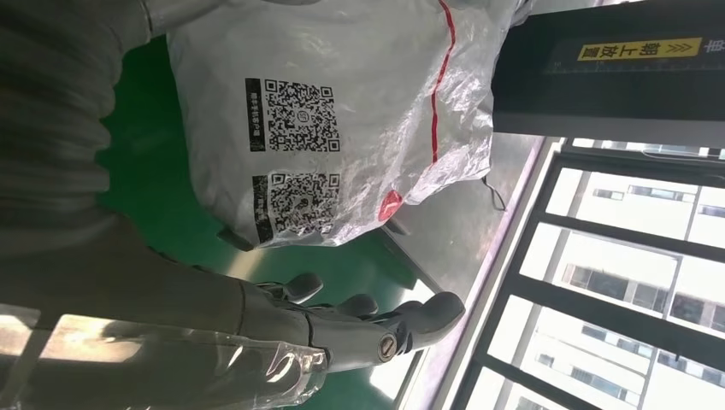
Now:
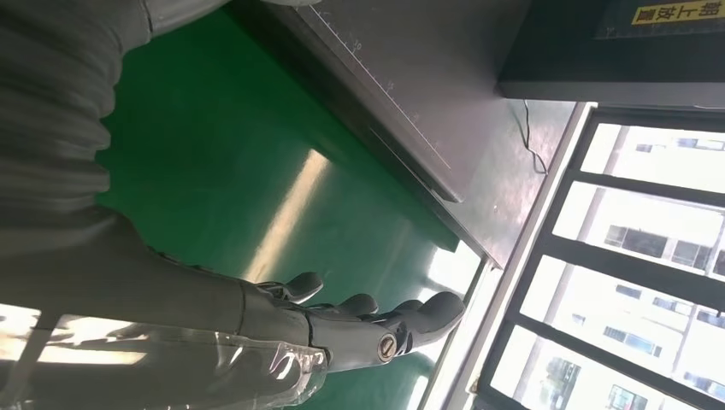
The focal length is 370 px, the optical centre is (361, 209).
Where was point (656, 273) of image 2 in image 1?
[618, 315]
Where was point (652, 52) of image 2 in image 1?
[598, 87]
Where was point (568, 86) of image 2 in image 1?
[517, 118]
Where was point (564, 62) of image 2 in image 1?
[514, 94]
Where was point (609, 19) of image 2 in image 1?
[556, 54]
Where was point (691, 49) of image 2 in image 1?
[633, 86]
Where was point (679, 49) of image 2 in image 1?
[622, 86]
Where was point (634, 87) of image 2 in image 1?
[582, 121]
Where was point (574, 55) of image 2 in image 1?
[524, 88]
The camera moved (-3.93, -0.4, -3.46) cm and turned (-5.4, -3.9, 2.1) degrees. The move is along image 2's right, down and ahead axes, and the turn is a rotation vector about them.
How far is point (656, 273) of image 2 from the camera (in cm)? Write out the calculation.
In image 1: (618, 315)
Lens distortion: small
With the camera's turn undone = (618, 315) rotated by (5.4, 3.9, -2.1) degrees = (654, 272)
Parallax in x = 654 − 656 = -2 px, too small to triangulate
Estimated depth ≈ 280.9 cm
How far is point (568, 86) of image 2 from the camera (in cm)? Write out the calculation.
In image 1: (517, 118)
Lens distortion: small
With the camera's turn undone = (517, 118) rotated by (5.4, 3.9, -2.1) degrees = (548, 70)
Parallax in x = 548 − 568 = -20 px
Pixels from centre = 548 − 361 = 187 px
Depth = (focal length × move right − pixels from centre × move ahead) ÷ parallax = (370 × (-3.93) − 187 × (-3.46)) ÷ (-20) = (-1454.1 − (-647.02)) ÷ (-20) = -807.08 ÷ (-20) = 40.4 cm
